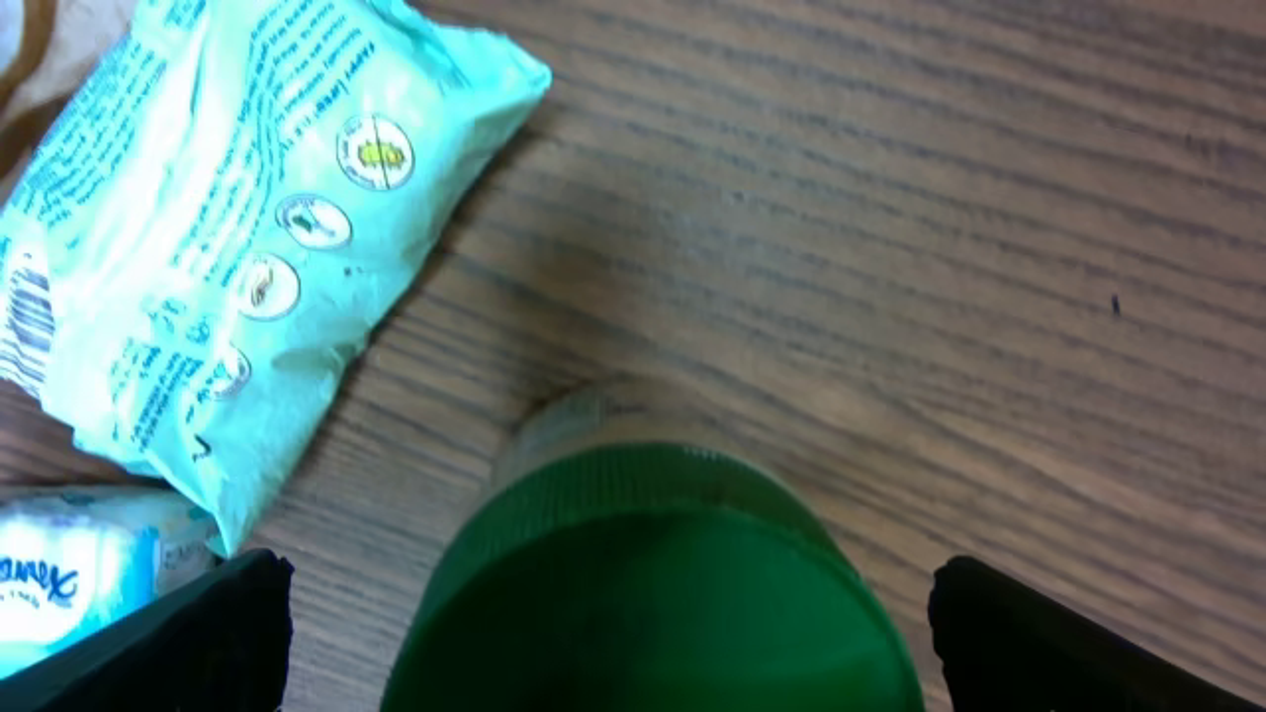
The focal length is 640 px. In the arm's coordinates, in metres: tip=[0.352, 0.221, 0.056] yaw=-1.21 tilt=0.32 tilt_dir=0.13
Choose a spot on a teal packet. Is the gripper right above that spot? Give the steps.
Teal packet: at (218, 258)
Where the gripper would land: (626, 588)
Error right in the image ≈ -0.077 m
Error up in the image ≈ 0.049 m
Image right, in the arm's axes = (cos(yaw), sin(yaw)) = (cos(-1.21), sin(-1.21)) = (0.353, -0.936)
Image up, in the arm's axes = (-sin(yaw), cos(yaw)) = (0.936, 0.353)
Move = error right × image right + error up × image up = -0.077 × (0.353, -0.936) + 0.049 × (0.936, 0.353) = (0.019, 0.089) m
Target = tip + move = (0.352, 0.221) + (0.019, 0.089) = (0.371, 0.310) m
Length of the move = √(0.019² + 0.089²) = 0.091 m
Lined up (within 0.02 m)? 0.091 ≥ 0.02, so no
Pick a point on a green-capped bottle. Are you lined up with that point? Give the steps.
Green-capped bottle: at (653, 582)
Where the gripper would land: (626, 588)
Error right in the image ≈ 0.002 m
Error up in the image ≈ 0.013 m
Image right, in the arm's axes = (cos(yaw), sin(yaw)) = (cos(-1.21), sin(-1.21)) = (0.353, -0.936)
Image up, in the arm's axes = (-sin(yaw), cos(yaw)) = (0.936, 0.353)
Move = error right × image right + error up × image up = 0.002 × (0.353, -0.936) + 0.013 × (0.936, 0.353) = (0.013, 0.003) m
Target = tip + move = (0.352, 0.221) + (0.013, 0.003) = (0.365, 0.224) m
Length of the move = √(0.013² + 0.003²) = 0.013 m
Lined up (within 0.02 m)? 0.013 < 0.02, so yes
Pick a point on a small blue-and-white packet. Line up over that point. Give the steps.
Small blue-and-white packet: at (72, 564)
Where the gripper would land: (626, 588)
Error right in the image ≈ -0.108 m
Error up in the image ≈ -0.012 m, after correcting for the viewing angle (in raw pixels, the point is above the landing spot)
Image right, in the arm's axes = (cos(yaw), sin(yaw)) = (cos(-1.21), sin(-1.21)) = (0.353, -0.936)
Image up, in the arm's axes = (-sin(yaw), cos(yaw)) = (0.936, 0.353)
Move = error right × image right + error up × image up = -0.108 × (0.353, -0.936) + (-0.012) × (0.936, 0.353) = (-0.049, 0.097) m
Target = tip + move = (0.352, 0.221) + (-0.049, 0.097) = (0.303, 0.318) m
Length of the move = √((-0.049)² + 0.097²) = 0.109 m
Lined up to begin with (within 0.02 m)? 0.109 ≥ 0.02, so no
